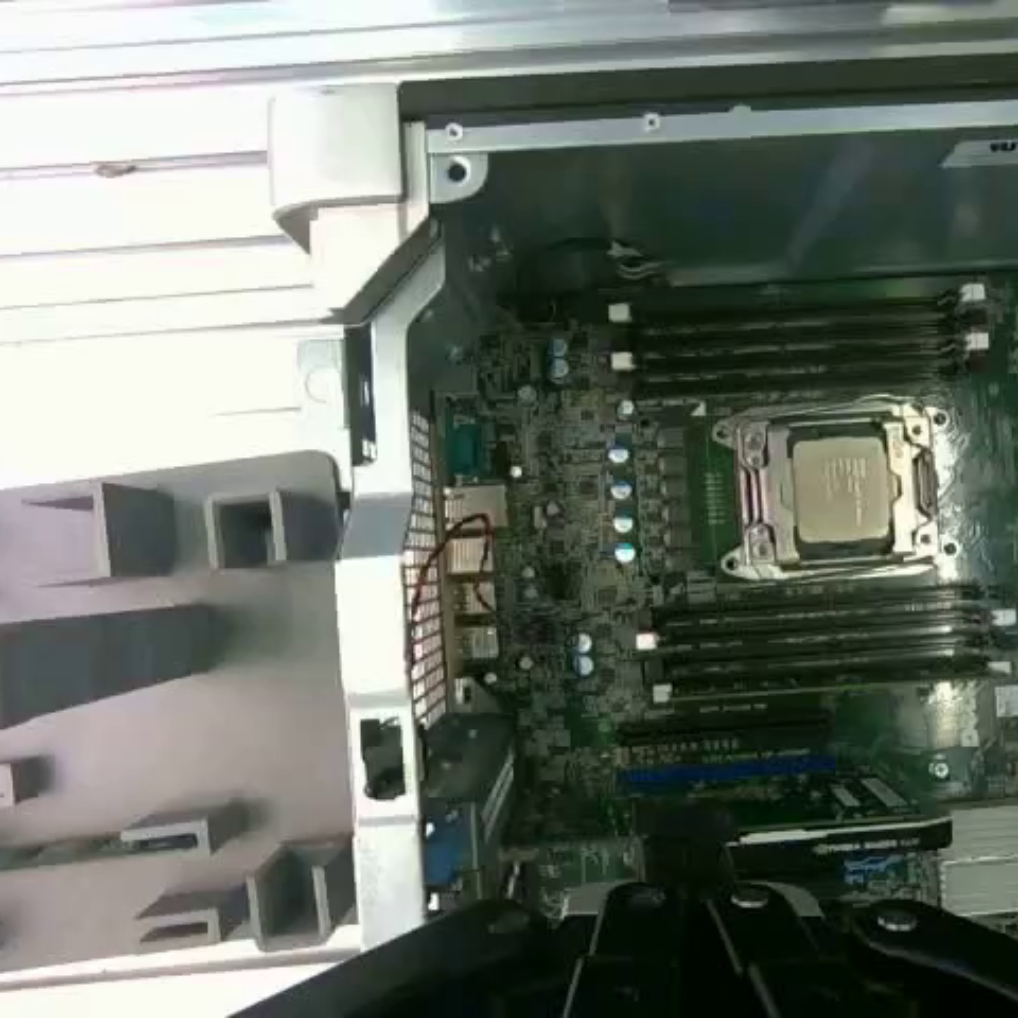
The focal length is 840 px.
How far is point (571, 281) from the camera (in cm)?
34.6
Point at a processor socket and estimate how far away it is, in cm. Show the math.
Location: (836, 482)
Opposite edges: (742, 494), (936, 484)
Size in pixels = √((936 - 742)² + (494 - 484)²) = 194 px
Actual size ≈ 8.3 cm
Depth = focal length · actual size / size in pixels = 840 · 8.3 / 194 = 35.9 cm
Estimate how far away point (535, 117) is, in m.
0.212
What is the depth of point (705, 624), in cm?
35.5
